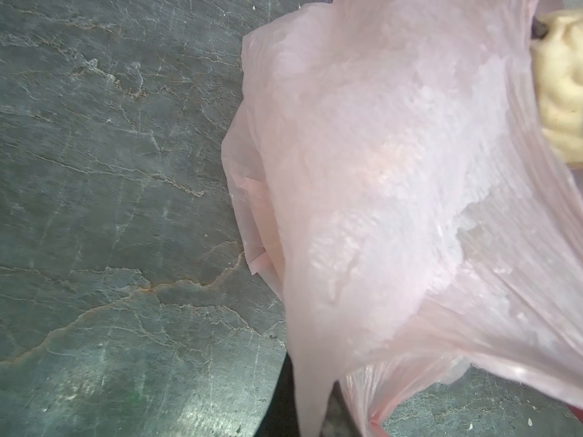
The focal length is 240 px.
**Question:** Is the spot at x=28, y=35 out past 0.085 m from the camera? Format: JSON
**Answer:** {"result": true}

**Question:** Is the spot at x=118, y=204 out past 0.3 m from the camera? Format: JSON
**Answer:** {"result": false}

**Question:** Is the spot at x=89, y=112 out past 0.4 m from the camera? Format: JSON
**Answer:** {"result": false}

**Question:** Is the spot at x=101, y=104 out past 0.4 m from the camera? Format: JSON
**Answer:** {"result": false}

**Question:** Is the spot at x=94, y=145 out past 0.3 m from the camera? Format: JSON
**Answer:** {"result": false}

**Question:** Is the spot at x=19, y=366 out past 0.06 m from the camera? Format: JSON
**Answer:** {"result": true}

**Question:** How much is the distance from the spot at x=19, y=366 to the spot at x=94, y=145? In meters, please. Format: JSON
**Answer:** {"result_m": 0.121}

